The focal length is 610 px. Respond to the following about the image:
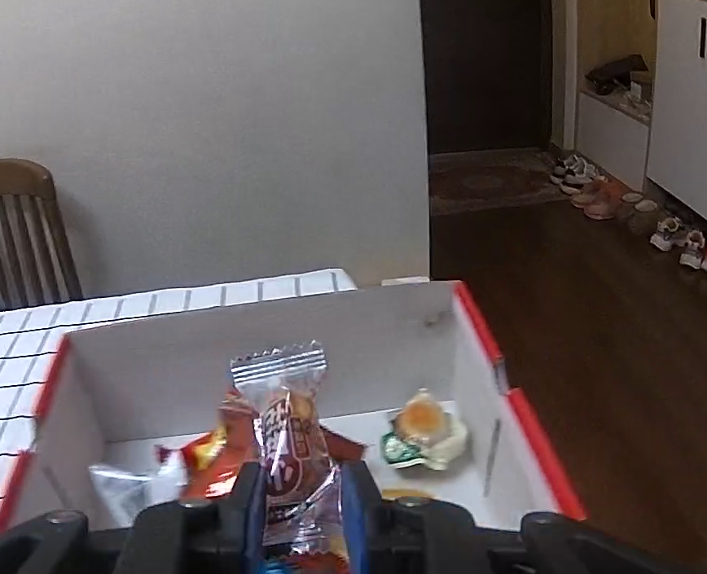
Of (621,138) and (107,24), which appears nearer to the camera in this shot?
(107,24)

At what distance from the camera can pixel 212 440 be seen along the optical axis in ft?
1.163

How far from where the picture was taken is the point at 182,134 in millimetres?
1196

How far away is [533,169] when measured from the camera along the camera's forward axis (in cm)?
281.0

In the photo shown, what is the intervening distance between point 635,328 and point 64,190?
1637 millimetres

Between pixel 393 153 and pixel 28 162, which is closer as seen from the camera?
pixel 28 162

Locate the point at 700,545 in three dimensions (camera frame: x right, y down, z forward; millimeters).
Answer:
(765, 535, 1068)

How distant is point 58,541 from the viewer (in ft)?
0.246

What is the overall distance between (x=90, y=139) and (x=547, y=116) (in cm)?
242.6

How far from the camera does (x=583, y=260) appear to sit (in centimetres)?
211.5

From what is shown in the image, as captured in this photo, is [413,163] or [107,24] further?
[413,163]

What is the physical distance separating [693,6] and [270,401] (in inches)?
89.32

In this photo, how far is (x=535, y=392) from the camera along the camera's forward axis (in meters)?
1.545

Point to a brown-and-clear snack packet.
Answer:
(289, 431)

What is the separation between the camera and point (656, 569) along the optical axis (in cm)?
7.1

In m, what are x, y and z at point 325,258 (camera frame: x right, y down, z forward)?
(-0.064, -0.066, 1.397)

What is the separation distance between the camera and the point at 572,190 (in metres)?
2.551

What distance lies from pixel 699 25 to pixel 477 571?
227.4 centimetres
